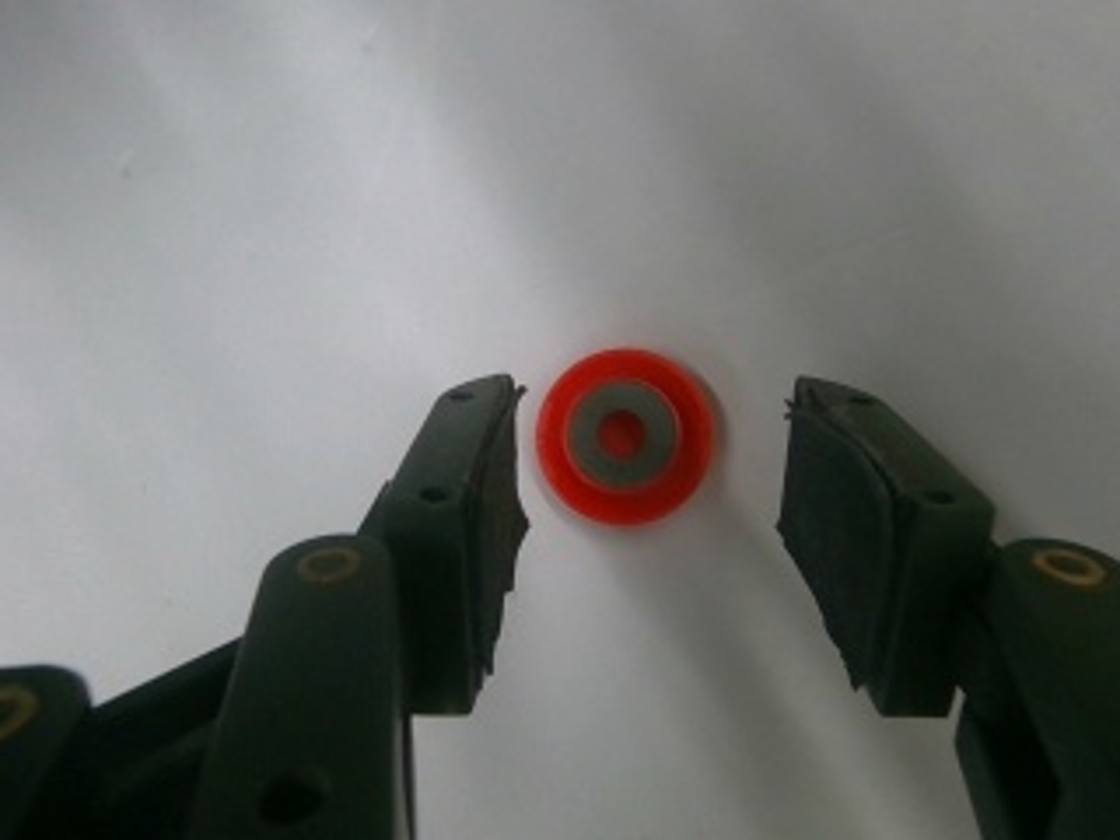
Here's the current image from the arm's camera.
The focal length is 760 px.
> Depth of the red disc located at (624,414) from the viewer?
0.127 m
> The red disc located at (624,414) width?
0.029 m
